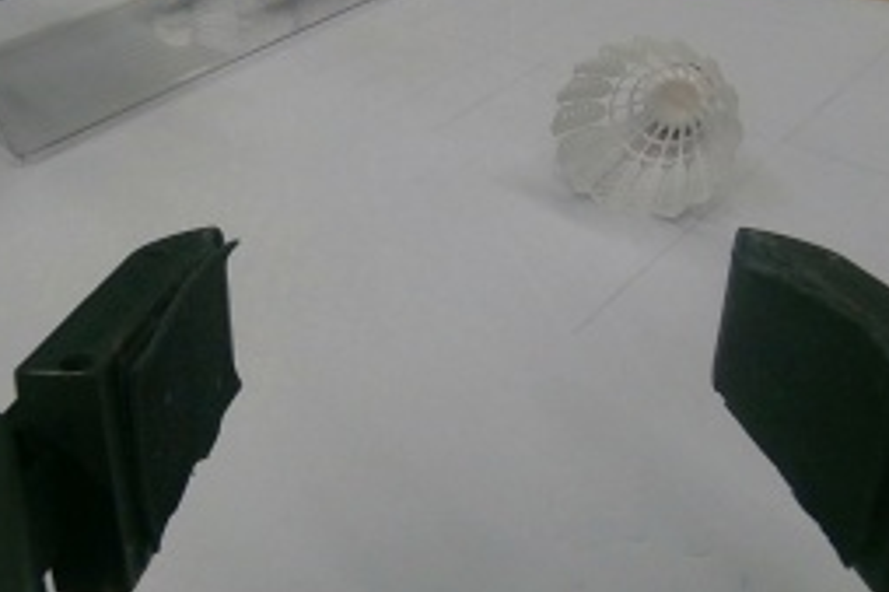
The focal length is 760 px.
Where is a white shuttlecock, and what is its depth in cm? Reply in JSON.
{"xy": [645, 127], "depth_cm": 25.9}
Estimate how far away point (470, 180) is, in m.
0.299
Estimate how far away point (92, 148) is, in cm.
35.0
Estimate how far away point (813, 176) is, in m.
0.279
